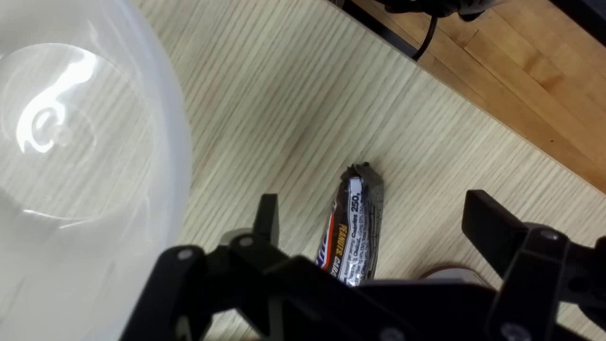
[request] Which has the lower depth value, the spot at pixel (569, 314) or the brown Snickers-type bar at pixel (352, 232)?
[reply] The brown Snickers-type bar at pixel (352, 232).
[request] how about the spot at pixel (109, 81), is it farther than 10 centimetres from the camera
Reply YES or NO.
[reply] YES.
